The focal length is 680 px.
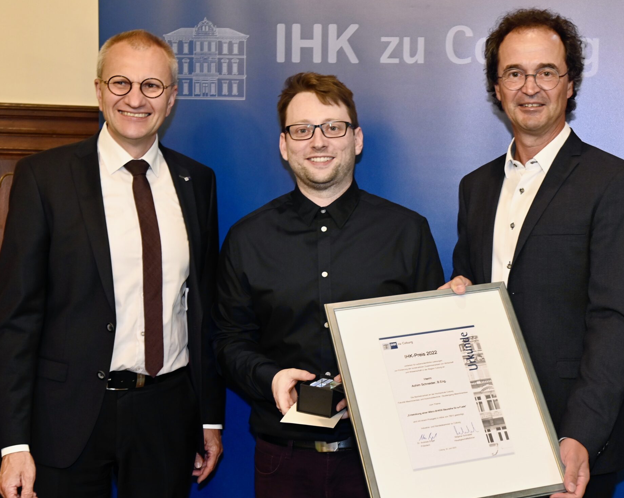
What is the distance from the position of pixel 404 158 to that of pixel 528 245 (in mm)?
837

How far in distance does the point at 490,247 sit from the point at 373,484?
79 centimetres

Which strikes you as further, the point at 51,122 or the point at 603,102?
the point at 51,122

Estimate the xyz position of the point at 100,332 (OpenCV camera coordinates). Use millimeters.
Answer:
(-616, 244, 1989)

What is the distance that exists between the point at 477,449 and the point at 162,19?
74.5 inches

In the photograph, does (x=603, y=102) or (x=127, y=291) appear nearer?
(x=127, y=291)

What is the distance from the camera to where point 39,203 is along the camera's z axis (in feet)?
6.54

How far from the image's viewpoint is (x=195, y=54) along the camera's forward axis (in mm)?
2576

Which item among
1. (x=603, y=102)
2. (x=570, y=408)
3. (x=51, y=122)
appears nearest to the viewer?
(x=570, y=408)

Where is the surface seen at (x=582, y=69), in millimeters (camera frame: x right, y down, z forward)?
(836, -555, 2098)

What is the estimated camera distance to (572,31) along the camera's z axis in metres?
2.03

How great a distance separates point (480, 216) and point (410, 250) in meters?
0.25

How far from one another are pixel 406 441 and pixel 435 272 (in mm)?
638

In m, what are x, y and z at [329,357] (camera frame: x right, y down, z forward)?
(0.05, 0.32, 2.03)

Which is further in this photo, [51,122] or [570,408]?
[51,122]

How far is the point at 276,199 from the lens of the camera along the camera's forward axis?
7.22 ft

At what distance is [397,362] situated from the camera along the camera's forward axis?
1.73 m

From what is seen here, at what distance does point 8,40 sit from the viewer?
333 cm

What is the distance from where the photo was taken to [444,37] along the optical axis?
2529 millimetres

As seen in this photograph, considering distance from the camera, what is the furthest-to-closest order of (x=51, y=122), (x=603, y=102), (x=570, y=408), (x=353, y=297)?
(x=51, y=122) > (x=603, y=102) > (x=353, y=297) > (x=570, y=408)

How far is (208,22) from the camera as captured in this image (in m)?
2.56

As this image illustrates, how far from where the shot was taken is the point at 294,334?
204 cm

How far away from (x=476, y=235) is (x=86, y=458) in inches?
52.8
